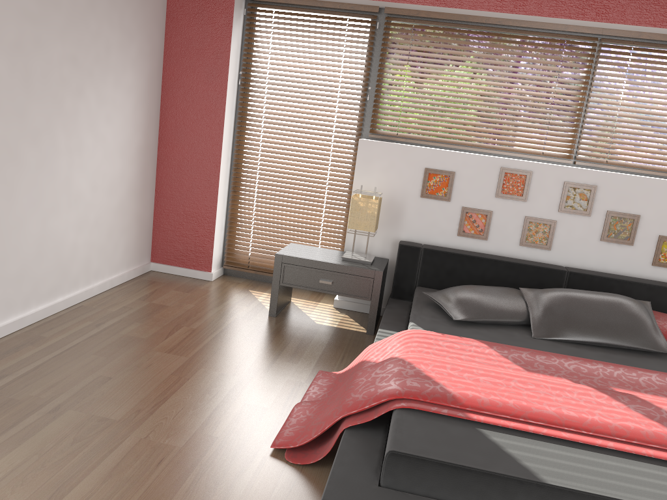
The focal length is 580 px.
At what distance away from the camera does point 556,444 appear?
6.44 feet

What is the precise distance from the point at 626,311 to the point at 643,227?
852mm

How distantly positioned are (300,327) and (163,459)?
1623mm

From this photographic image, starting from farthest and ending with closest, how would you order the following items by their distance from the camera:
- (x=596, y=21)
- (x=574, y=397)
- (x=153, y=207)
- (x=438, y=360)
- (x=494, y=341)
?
1. (x=153, y=207)
2. (x=596, y=21)
3. (x=494, y=341)
4. (x=438, y=360)
5. (x=574, y=397)

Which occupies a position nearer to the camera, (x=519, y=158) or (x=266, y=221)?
(x=519, y=158)

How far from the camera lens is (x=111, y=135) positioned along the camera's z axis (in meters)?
3.66

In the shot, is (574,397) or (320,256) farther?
(320,256)

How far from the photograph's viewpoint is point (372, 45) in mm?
4031

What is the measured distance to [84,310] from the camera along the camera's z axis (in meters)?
3.46

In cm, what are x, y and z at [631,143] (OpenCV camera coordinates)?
(199, -71, 386)

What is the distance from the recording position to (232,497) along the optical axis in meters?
1.96

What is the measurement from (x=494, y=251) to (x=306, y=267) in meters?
1.27

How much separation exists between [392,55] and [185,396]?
2.71 m

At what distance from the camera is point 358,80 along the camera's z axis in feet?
13.4

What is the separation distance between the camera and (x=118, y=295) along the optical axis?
3809 mm

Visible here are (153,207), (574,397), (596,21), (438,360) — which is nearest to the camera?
(574,397)

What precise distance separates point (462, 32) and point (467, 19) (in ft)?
0.30

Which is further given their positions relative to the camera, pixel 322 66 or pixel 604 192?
pixel 322 66

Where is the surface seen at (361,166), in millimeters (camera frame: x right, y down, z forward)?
(189, -566, 3937)

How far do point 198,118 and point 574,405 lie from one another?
10.4 ft

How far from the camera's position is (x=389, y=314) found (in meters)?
3.53

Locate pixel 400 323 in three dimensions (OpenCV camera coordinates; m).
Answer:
(0.39, 0.43, 3.40)

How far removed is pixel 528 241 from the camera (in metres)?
3.83
